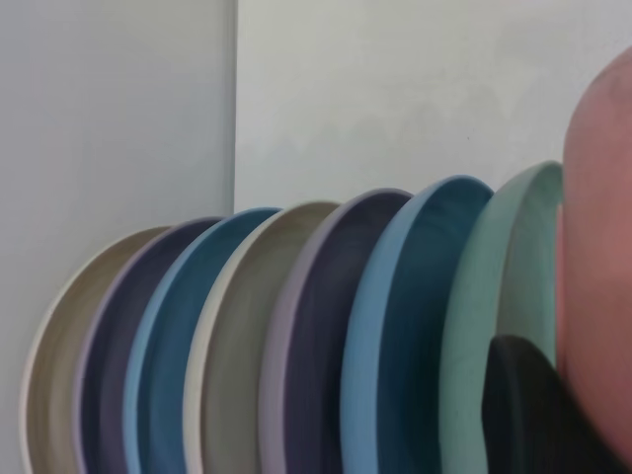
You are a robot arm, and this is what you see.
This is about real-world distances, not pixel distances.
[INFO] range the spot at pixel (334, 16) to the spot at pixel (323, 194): 138 mm
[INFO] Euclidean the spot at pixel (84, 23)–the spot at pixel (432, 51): 277 mm
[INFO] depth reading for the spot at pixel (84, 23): 488 mm
